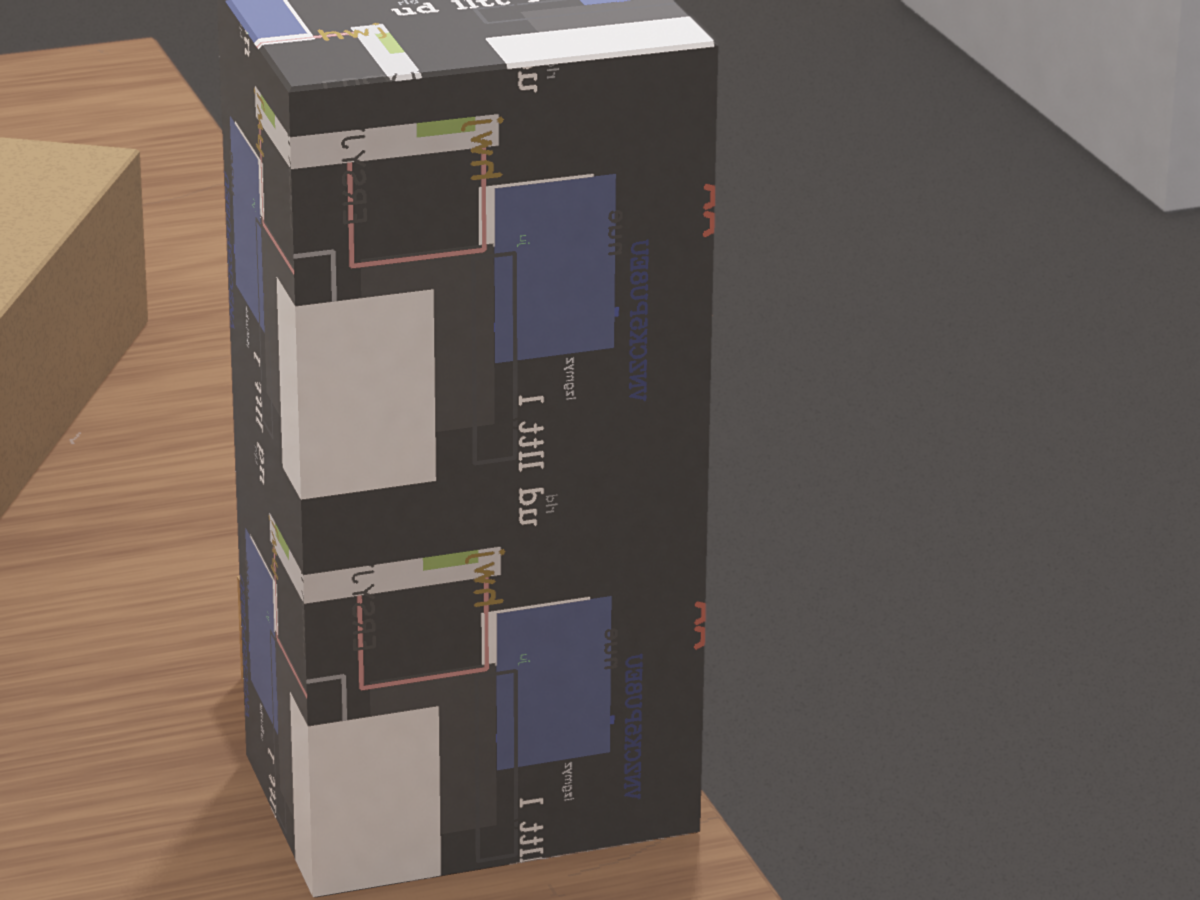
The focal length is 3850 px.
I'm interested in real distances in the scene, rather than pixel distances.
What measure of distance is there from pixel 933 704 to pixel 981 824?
0.419 feet

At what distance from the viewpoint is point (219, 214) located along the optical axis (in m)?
1.104

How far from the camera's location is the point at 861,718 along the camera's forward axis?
216.0 cm

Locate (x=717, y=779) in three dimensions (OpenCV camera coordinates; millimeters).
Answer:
(64, 180, 2100)

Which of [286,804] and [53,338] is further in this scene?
[53,338]

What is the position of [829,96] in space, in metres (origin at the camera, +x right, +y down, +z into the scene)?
(0.180, -0.277, 3.017)

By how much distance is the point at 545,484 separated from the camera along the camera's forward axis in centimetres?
76.0

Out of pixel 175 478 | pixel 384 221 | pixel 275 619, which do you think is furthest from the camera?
pixel 175 478

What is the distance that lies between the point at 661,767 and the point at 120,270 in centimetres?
27.5

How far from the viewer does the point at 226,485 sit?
952 mm

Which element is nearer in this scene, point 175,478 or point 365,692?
point 365,692

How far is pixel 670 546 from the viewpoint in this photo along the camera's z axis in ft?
2.545

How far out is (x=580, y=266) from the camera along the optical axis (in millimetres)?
742

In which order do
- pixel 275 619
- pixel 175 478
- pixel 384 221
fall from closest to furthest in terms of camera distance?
pixel 384 221 < pixel 275 619 < pixel 175 478

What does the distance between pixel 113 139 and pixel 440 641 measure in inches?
16.68

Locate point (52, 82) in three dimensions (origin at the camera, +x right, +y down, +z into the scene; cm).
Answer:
(-17.0, -11.4, 119.7)

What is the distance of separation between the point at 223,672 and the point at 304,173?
0.187m

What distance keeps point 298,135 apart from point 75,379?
0.926 ft

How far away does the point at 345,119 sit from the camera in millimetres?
713

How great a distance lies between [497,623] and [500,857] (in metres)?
0.055

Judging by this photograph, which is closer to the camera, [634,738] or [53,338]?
[634,738]

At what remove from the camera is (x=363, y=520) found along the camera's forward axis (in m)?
0.751

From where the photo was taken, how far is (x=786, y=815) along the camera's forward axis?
2.068 metres
